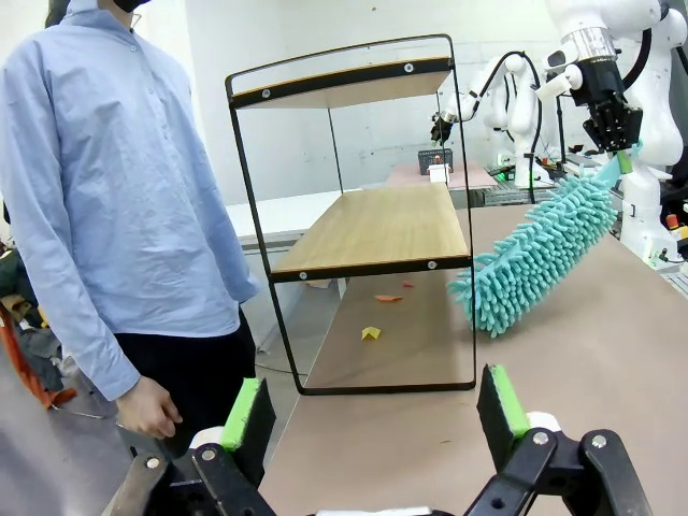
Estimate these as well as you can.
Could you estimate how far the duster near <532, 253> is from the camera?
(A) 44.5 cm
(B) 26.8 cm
(A)
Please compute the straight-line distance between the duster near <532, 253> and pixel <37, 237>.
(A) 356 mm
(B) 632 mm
(B)
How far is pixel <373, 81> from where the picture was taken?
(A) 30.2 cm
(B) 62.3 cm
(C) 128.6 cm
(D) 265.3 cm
(A)
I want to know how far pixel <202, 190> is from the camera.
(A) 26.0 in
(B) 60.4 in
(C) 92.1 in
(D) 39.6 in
(A)
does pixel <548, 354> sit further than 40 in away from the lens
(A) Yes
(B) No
(B)
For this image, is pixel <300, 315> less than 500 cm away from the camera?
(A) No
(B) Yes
(B)
